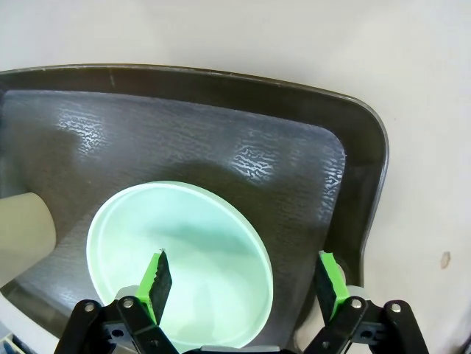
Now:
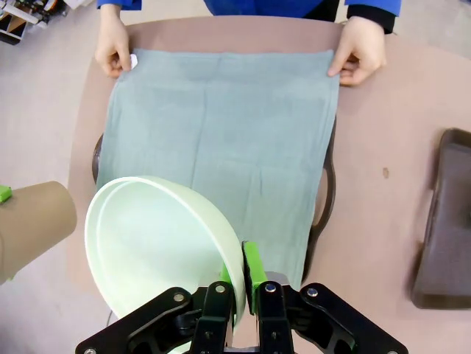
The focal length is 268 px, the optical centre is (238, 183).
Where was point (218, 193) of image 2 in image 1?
hidden
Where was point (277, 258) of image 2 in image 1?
out of view
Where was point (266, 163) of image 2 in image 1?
[216, 239]
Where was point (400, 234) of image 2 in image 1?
[435, 342]
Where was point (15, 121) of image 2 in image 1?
out of view
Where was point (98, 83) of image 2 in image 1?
out of view
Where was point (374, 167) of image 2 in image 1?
[431, 249]
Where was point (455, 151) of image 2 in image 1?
out of view
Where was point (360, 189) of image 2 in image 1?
[397, 289]
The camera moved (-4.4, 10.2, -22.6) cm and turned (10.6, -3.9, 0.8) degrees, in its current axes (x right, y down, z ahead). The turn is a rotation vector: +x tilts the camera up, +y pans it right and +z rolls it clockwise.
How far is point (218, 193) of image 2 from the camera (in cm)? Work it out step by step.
Same point in image 1: hidden, so can't triangulate
Depth ~ 41.9 cm
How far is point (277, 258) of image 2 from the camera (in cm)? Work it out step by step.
Same point in image 1: out of view, so can't triangulate
Depth ~ 38.9 cm
